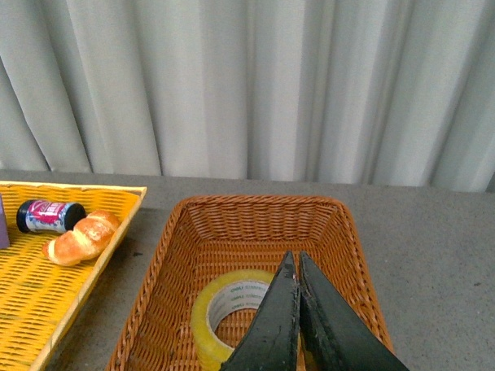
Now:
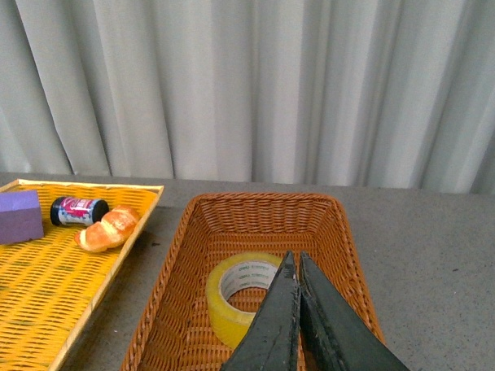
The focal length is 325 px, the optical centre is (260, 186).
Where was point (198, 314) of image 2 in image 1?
[183, 343]
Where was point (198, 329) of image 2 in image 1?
[182, 363]
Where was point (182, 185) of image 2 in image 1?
[170, 183]
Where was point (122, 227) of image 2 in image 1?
[97, 237]
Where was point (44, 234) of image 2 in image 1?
[10, 243]
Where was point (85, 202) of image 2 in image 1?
[56, 206]
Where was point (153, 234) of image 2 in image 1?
[136, 241]
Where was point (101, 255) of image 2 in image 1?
[74, 268]
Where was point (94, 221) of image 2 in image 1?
[66, 229]
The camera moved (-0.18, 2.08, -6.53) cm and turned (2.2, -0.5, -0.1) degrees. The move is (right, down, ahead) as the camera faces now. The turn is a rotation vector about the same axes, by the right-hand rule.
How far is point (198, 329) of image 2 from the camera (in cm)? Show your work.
In image 1: (182, 363)
Lens distortion: small
With the camera's turn undone = (182, 363) rotated by (-2.2, 0.5, 0.1) degrees = (183, 379)
Disparity in y = 379 - 329 = 50 px
Pixels from centre = 379 - 186 = 193 px
Depth = (focal length * move down - pixels from centre * move ahead) / disparity = (325 * 2.08 - 193 * (-6.53)) / 50 = (676 - (-1260.29)) / 50 = 1936.29 / 50 = 38.7 cm
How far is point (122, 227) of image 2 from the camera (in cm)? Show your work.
In image 1: (97, 237)
Lens distortion: small
With the camera's turn undone = (97, 237) rotated by (-2.2, 0.5, 0.1) degrees = (99, 249)
Disparity in x = 99 - 122 = -23 px
Pixels from centre = 99 - 260 = -161 px
Depth = (focal length * move right - pixels from centre * move ahead) / disparity = (325 * (-0.18) - (-161) * (-6.53)) / (-23) = (-58.5 - 1051.33) / (-23) = -1109.83 / (-23) = 48.3 cm
